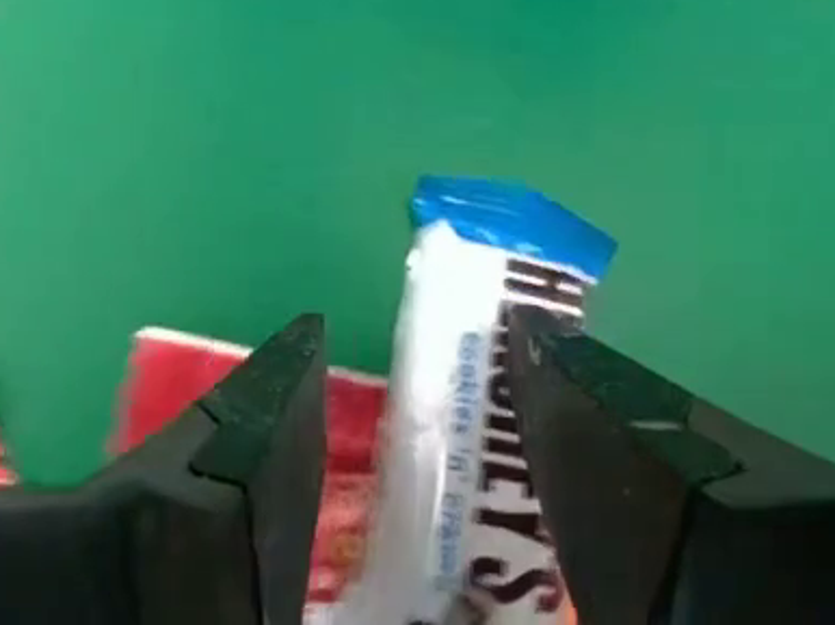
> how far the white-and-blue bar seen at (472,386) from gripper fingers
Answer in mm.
Around 12 mm to the white-and-blue bar seen at (472,386).
